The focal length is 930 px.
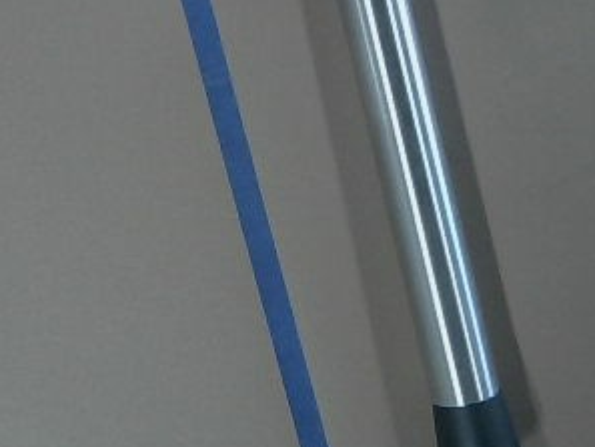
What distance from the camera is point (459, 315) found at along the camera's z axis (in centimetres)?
32.5

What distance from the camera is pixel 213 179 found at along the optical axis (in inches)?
13.11

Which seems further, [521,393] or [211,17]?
[521,393]

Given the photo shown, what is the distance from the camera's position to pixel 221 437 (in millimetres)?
345

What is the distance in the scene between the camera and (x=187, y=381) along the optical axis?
34.1 centimetres

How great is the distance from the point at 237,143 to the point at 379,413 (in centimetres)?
11.2

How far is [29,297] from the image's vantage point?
33.4 centimetres

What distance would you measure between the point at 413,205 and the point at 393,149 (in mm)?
21

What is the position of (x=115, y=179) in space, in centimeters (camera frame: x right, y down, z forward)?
(-6.4, -1.6, 33.1)

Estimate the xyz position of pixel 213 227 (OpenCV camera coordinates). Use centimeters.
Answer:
(-3.0, 0.1, 33.5)

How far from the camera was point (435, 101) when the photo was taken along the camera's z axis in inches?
13.18

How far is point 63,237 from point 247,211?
65 millimetres

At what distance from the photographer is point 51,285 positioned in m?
0.33

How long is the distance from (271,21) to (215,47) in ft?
0.07

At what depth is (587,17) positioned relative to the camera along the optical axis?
0.33 metres

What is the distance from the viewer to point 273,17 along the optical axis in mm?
327

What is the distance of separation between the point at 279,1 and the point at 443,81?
0.07m

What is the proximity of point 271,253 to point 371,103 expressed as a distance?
2.56 inches

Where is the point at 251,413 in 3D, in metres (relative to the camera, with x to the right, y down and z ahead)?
(-0.016, 0.069, 0.344)

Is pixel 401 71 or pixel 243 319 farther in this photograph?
pixel 243 319
